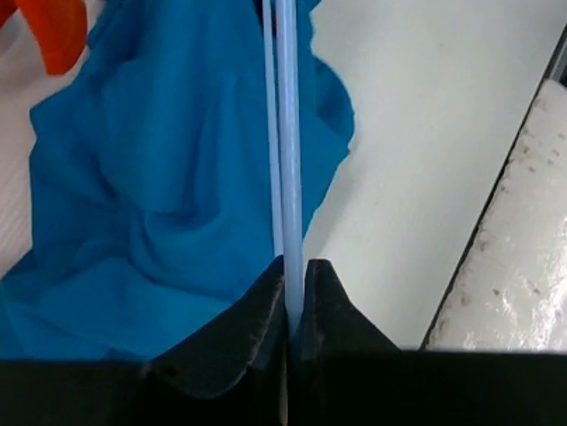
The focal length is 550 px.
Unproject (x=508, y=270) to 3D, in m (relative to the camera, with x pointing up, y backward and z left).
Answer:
(-0.046, -0.424, -0.179)

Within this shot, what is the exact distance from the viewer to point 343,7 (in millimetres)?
445

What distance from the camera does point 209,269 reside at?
309mm

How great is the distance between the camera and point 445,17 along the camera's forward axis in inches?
18.15

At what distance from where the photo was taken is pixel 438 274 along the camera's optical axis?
414 millimetres

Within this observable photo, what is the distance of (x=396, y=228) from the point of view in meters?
0.415

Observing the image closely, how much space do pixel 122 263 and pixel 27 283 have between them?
53 mm

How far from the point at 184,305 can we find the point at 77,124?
5.20 inches

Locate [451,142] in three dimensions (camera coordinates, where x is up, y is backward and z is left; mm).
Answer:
(57, -438, -137)

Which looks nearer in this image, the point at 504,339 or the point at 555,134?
the point at 504,339

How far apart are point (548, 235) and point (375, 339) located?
40.1 cm

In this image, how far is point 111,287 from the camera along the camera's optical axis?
314mm

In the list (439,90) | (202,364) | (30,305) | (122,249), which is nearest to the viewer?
(202,364)

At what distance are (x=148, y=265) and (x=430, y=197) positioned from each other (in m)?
0.225

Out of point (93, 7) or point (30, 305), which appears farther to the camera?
point (93, 7)

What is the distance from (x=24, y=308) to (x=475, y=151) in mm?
342

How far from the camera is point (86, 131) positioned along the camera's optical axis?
1.131 feet

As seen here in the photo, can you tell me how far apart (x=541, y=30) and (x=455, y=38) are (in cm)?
8.9

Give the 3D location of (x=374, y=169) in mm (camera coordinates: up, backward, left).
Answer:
(34, -421, -70)

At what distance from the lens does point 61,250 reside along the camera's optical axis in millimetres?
341

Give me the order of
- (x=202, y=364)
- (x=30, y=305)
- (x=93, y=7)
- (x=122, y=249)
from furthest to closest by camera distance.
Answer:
(x=93, y=7), (x=122, y=249), (x=30, y=305), (x=202, y=364)

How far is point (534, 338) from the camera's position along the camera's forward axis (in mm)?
415
